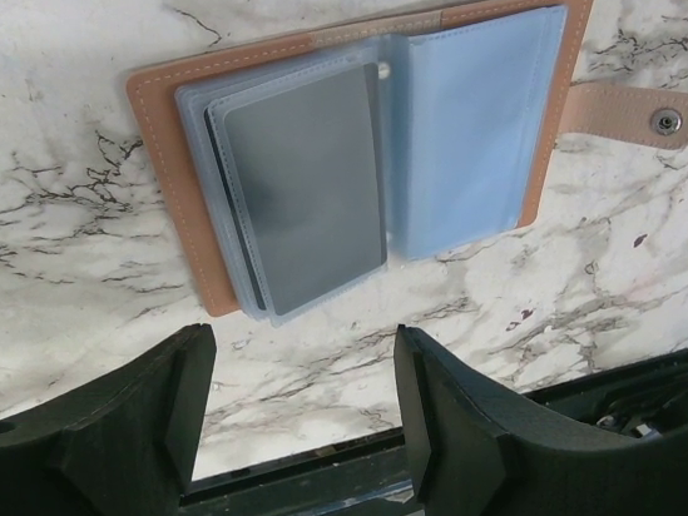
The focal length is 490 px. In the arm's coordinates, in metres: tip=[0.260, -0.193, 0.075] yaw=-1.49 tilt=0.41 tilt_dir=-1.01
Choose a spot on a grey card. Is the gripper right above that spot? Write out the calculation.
Grey card: pixel (302, 149)
Where the gripper would land: (267, 263)
Error right in the image ≈ 0.015 m
Error up in the image ≈ 0.040 m
Image right, in the arm's axes = (cos(yaw), sin(yaw)) = (cos(-1.49), sin(-1.49)) = (0.081, -0.997)
Image up, in the arm's axes = (-sin(yaw), cos(yaw)) = (0.997, 0.081)
Move = error right × image right + error up × image up = 0.015 × (0.081, -0.997) + 0.040 × (0.997, 0.081) = (0.041, -0.012) m
New position = tip + move = (0.260, -0.193) + (0.041, -0.012) = (0.301, -0.205) m
Length of the move = √(0.041² + (-0.012)²) = 0.043 m
Lined up (within 0.02 m)? 0.043 ≥ 0.02, so no
